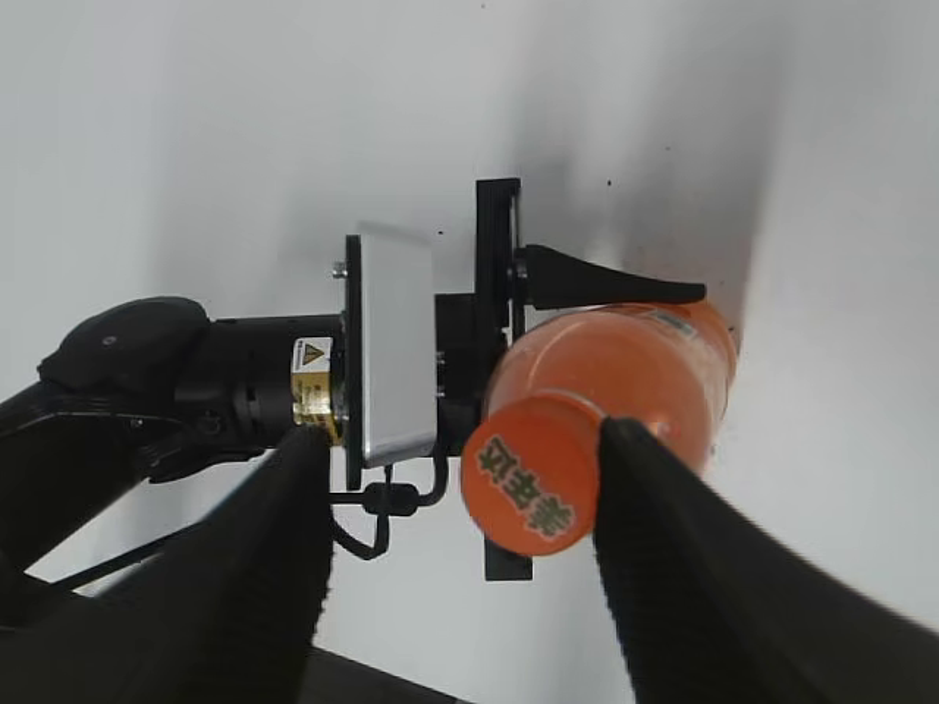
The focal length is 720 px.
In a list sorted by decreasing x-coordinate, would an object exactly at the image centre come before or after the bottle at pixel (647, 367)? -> after
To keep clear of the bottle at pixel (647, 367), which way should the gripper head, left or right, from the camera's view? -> left
